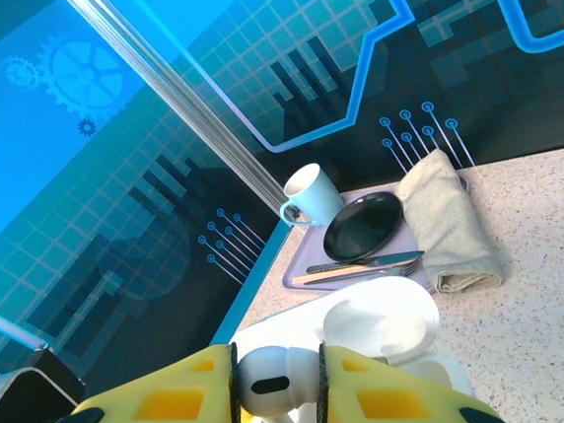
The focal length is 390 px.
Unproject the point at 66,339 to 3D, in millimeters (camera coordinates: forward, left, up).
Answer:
(605, 349, -207)

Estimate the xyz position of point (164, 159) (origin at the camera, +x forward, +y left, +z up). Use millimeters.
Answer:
(760, 233, 103)

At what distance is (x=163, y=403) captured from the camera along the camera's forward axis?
2.73 inches

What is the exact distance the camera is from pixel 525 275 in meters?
0.434

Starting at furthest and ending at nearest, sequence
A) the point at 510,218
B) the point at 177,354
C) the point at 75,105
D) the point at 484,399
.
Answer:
the point at 177,354, the point at 75,105, the point at 510,218, the point at 484,399

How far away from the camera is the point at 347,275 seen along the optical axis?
614 mm

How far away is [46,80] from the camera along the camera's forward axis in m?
0.641

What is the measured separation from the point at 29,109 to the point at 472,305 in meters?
0.711

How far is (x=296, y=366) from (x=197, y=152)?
0.763 m

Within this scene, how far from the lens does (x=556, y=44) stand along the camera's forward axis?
44.3 centimetres

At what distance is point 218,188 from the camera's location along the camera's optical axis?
0.831 meters

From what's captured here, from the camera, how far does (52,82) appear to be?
0.646 m

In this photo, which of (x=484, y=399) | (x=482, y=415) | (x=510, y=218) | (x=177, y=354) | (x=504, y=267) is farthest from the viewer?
(x=177, y=354)

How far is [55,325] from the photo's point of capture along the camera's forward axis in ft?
1.962

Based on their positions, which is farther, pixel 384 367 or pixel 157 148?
pixel 157 148

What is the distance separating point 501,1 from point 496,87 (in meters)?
0.107

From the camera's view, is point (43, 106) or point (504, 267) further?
point (43, 106)

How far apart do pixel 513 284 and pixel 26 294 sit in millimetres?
674

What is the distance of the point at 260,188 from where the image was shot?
88.3 cm

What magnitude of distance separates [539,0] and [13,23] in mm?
740

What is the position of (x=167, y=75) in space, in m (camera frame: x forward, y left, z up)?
(0.759, 0.226, 0.267)

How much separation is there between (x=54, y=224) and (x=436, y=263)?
0.584 meters

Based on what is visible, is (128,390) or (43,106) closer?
(128,390)
